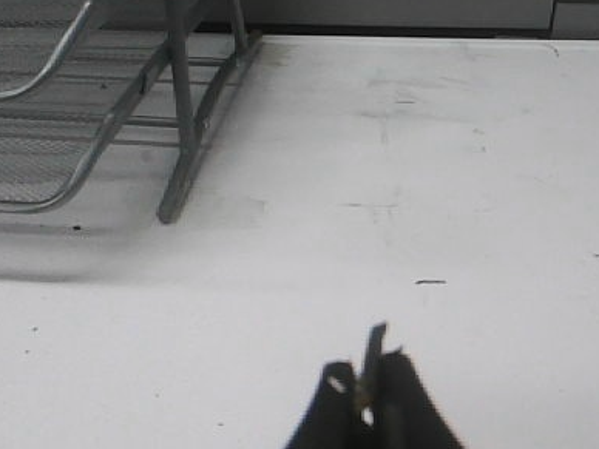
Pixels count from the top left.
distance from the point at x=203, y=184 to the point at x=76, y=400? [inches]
Approximately 7.0 inches
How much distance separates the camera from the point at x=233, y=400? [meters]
Approximately 0.329 meters
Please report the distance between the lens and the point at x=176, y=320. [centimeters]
Approximately 37.3 centimeters
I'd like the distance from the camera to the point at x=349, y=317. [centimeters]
Approximately 36.8 centimeters
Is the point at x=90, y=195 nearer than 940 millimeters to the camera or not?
Yes
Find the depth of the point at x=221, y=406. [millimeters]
Approximately 327 millimeters
